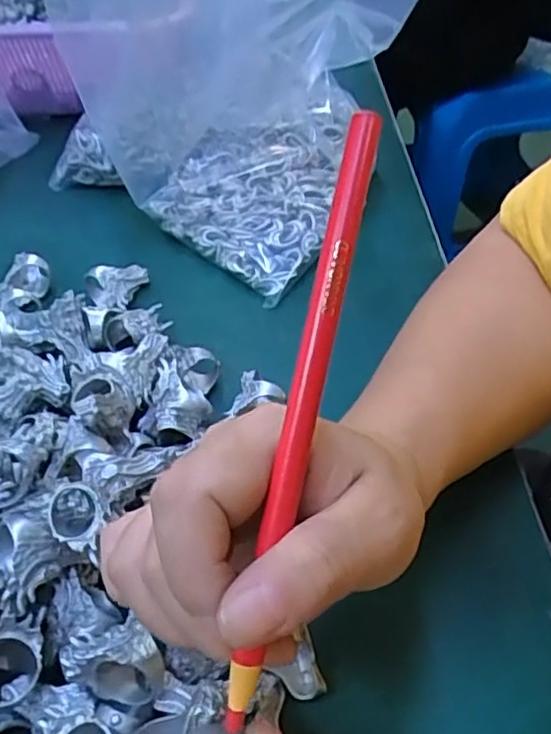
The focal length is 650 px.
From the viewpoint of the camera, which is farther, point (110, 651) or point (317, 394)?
point (110, 651)

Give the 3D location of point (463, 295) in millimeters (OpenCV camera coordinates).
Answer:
(89, -33, 306)

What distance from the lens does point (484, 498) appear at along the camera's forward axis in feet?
1.027

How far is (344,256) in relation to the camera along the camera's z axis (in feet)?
0.587

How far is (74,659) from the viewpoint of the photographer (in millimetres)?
232

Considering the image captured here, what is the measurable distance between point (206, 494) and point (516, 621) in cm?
18.6

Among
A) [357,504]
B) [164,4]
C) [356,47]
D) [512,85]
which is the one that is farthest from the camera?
[512,85]

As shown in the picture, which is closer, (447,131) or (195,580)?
(195,580)

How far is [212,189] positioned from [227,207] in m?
0.018

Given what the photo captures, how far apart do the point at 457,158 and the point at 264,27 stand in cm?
70.2

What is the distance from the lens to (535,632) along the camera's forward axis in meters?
0.270

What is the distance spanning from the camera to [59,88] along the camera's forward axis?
1.675 feet

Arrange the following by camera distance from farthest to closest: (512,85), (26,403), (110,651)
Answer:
1. (512,85)
2. (26,403)
3. (110,651)

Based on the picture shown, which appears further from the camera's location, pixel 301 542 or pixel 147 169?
pixel 147 169

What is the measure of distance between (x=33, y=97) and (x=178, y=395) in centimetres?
32.9

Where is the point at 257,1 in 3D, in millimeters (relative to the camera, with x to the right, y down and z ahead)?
(-9, -193, 359)

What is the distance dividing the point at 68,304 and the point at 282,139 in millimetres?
186

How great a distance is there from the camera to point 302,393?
0.178 m

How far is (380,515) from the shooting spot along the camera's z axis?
0.591 feet

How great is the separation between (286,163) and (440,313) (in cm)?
18.1

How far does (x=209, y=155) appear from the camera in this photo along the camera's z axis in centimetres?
45.7

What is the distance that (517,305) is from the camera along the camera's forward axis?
297 mm

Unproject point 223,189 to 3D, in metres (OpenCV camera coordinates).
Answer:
(-0.033, -0.114, 0.431)
